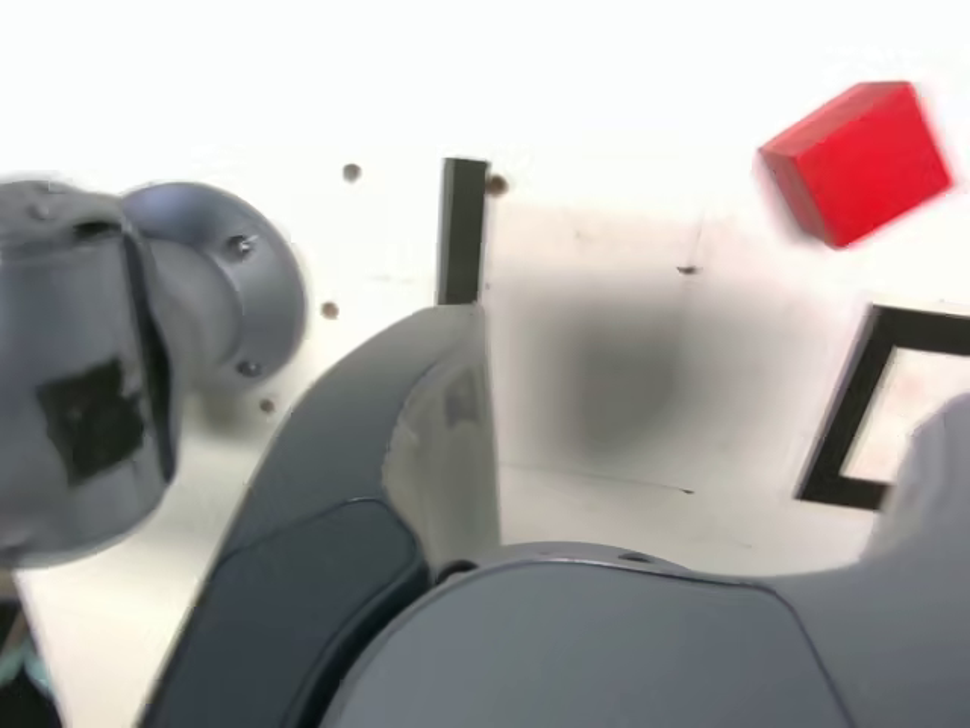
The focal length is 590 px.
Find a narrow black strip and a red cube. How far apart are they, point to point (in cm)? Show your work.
Narrow black strip: pixel (463, 181), depth: about 25.5 cm
Red cube: pixel (860, 160), depth: about 19.9 cm
Difference across the image: about 13.7 cm
Depth difference = 25.5 - 19.9 = 5.6 cm
Distance = sqrt(difference across the image^2 + depth difference^2) = sqrt(13.7^2 + 5.6^2) = 14.8 cm
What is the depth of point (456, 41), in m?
0.233
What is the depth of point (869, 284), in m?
0.252
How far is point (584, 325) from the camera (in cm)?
27.6
